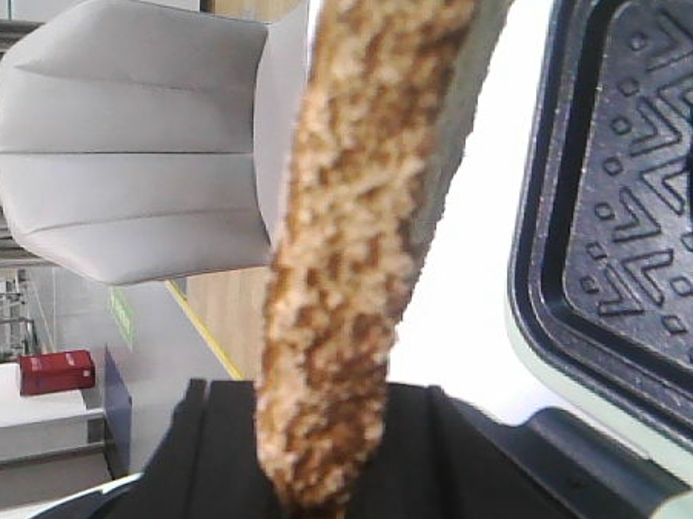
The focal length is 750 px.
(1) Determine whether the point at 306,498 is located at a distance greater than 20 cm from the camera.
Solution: No
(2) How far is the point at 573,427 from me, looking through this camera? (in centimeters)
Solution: Close to 24.1 cm.
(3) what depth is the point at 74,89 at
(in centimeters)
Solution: About 127.3 cm from the camera.
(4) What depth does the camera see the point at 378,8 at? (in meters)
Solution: The point at 378,8 sits about 0.072 m away.
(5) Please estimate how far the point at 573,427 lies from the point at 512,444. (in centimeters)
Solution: Around 2.0 cm, point to point.
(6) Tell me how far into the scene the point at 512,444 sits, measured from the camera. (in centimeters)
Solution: It's roughly 23.9 cm from the lens.
